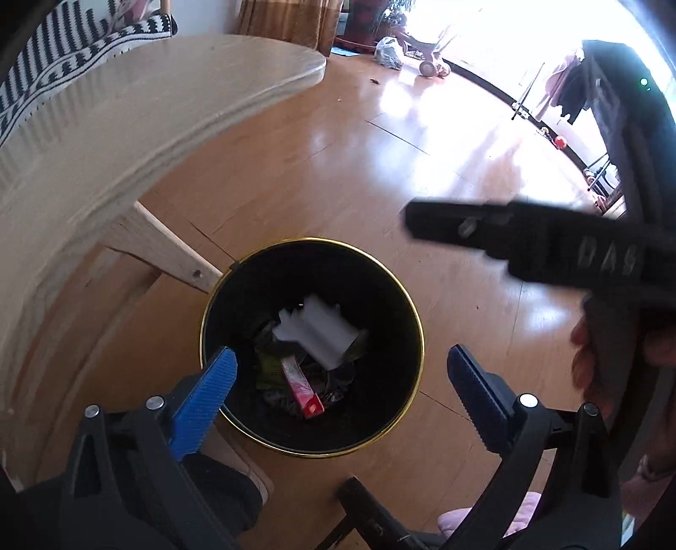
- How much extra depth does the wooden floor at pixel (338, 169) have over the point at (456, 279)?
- 11.7 cm.
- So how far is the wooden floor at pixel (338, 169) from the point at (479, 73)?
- 287.2 cm.
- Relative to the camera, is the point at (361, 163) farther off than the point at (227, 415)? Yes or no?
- Yes.
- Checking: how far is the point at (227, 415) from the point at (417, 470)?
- 44.5 cm.
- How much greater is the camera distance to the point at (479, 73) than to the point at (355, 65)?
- 59.2 cm.
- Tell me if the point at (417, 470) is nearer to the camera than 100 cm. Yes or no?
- Yes.
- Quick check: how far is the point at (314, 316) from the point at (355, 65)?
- 187.2 cm.
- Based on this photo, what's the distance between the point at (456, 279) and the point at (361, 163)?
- 48.7 cm.
